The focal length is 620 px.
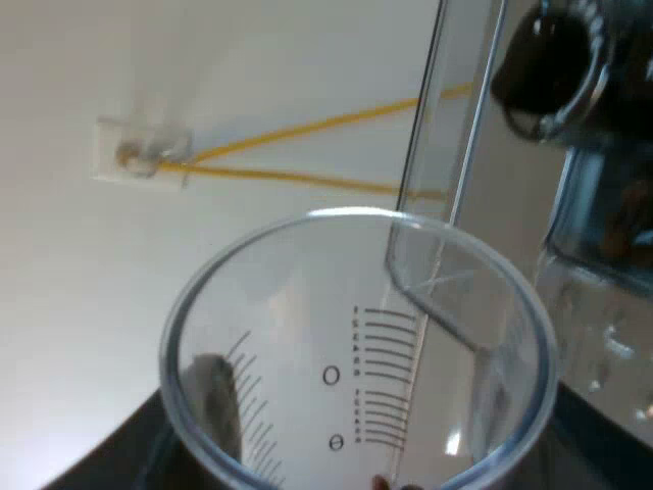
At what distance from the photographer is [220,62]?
0.820 metres

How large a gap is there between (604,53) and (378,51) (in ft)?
2.563

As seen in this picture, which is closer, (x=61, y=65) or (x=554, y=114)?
(x=554, y=114)

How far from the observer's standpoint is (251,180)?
85.9 centimetres

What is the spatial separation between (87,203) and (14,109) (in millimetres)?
142

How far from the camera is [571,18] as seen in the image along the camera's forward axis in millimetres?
123

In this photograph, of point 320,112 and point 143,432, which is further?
point 320,112

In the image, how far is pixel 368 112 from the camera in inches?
34.51

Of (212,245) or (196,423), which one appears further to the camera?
(212,245)

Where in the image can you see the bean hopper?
[449,123]

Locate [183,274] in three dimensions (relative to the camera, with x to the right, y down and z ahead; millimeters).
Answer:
(-215, 19, 879)

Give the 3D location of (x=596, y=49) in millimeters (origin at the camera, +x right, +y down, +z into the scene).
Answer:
(50, -41, 120)

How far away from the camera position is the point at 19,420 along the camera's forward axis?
88.5 centimetres

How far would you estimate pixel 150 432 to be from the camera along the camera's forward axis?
0.286ft

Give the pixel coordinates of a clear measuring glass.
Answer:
(357, 347)

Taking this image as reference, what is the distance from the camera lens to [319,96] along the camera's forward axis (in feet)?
2.801

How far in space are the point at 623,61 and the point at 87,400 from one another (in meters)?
0.914

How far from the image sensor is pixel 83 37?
778 millimetres
